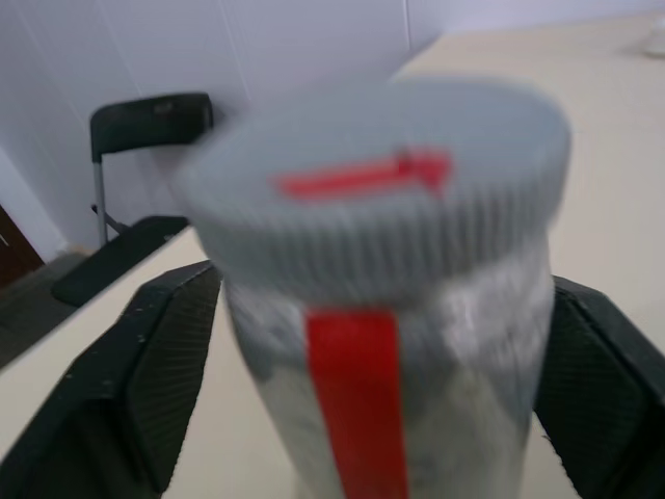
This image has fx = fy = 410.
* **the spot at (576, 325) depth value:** 2.7 inches.
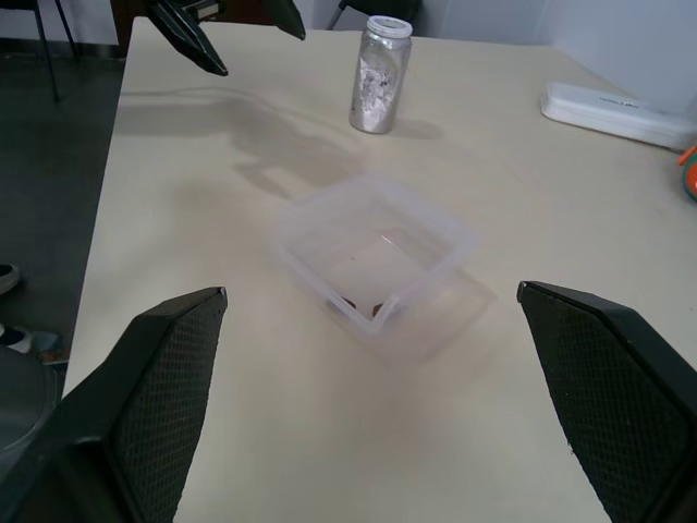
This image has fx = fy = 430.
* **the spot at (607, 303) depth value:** 3.1 inches.
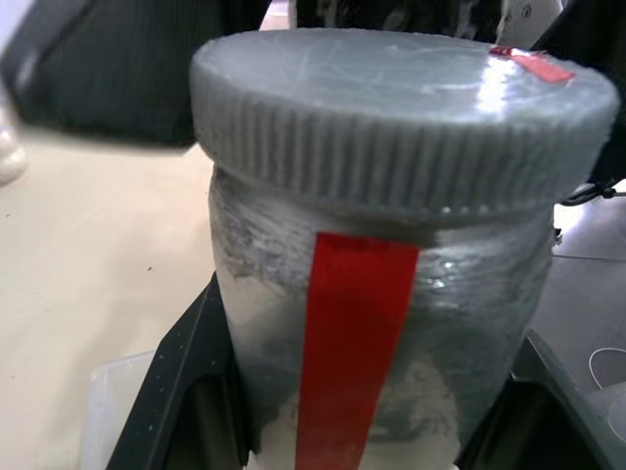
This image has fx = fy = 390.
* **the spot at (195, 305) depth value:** 2.8 inches.
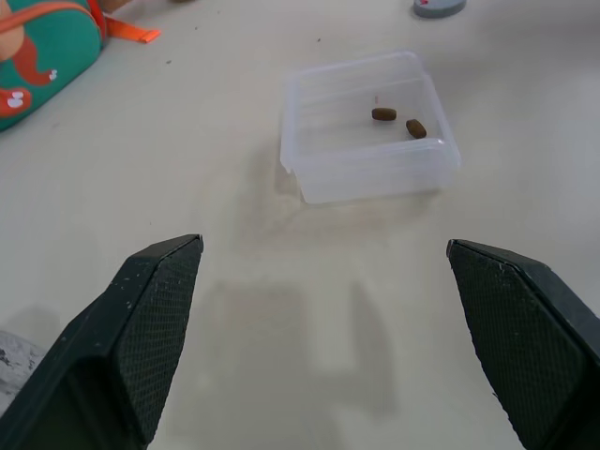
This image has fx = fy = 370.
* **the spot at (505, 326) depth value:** 3.0 inches.
